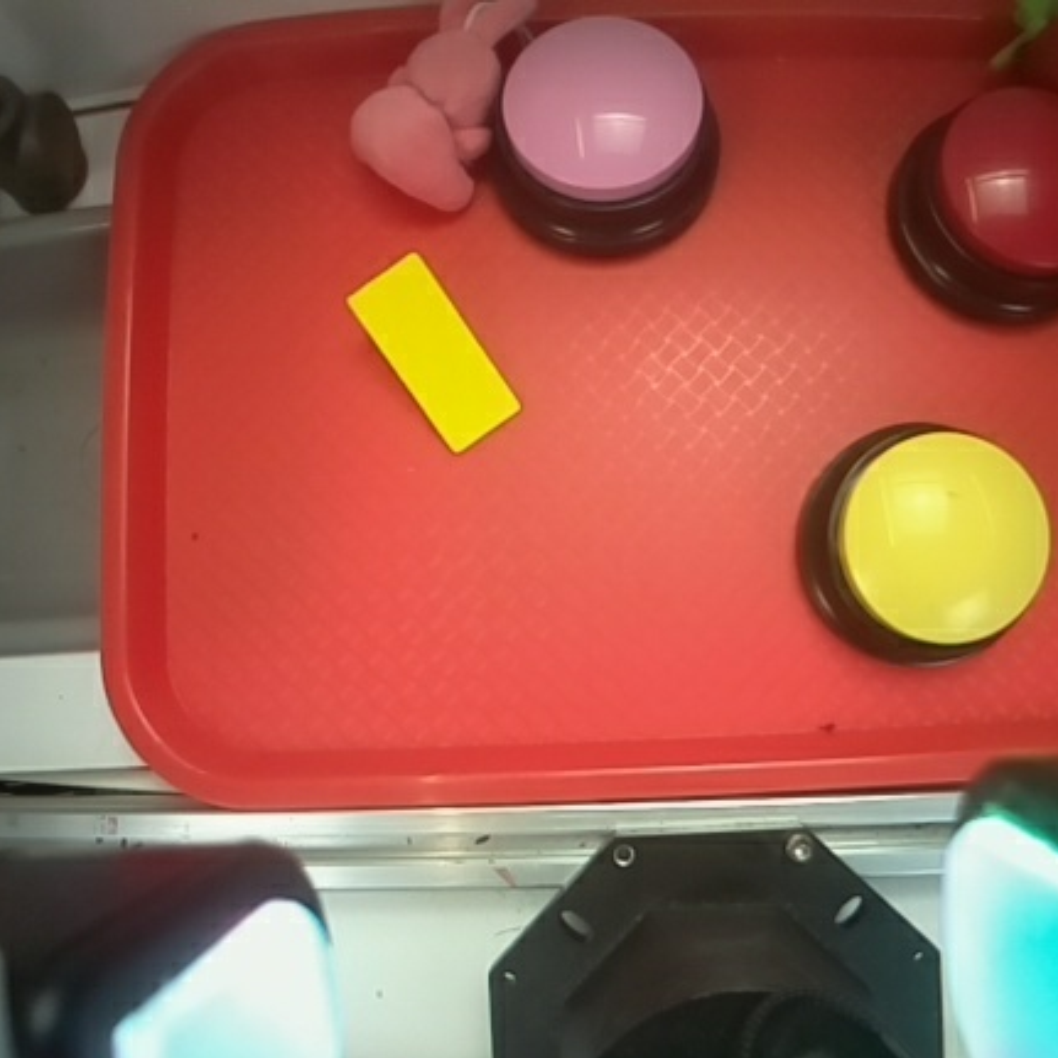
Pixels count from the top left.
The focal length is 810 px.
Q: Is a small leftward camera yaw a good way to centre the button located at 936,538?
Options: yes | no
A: no
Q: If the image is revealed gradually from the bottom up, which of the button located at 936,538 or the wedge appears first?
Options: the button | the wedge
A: the button
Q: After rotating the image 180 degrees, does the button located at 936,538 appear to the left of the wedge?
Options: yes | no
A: yes
